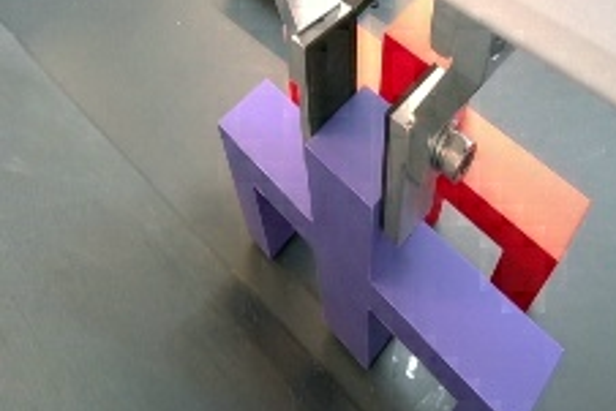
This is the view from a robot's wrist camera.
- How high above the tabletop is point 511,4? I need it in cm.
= 17.2
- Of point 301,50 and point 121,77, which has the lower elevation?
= point 121,77
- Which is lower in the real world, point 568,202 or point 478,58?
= point 568,202
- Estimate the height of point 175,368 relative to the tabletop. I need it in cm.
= 0.0
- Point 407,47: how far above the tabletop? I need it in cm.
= 10.1
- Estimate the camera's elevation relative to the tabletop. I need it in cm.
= 21.3
